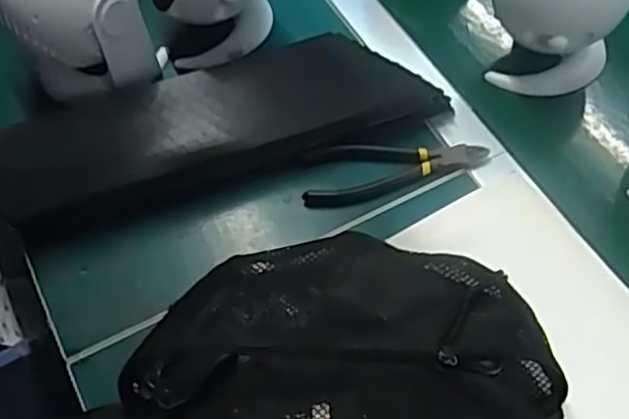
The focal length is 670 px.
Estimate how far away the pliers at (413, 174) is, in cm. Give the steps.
Edges: (302, 195), (489, 150)
Physical size across the view ≈ 16.1 cm
Apparent size = √((489 − 302)² + (195 − 150)²) = 192 px
Distance = focal length × physical size / apparent size = 670 × 16.1 / 192 = 56.2 cm
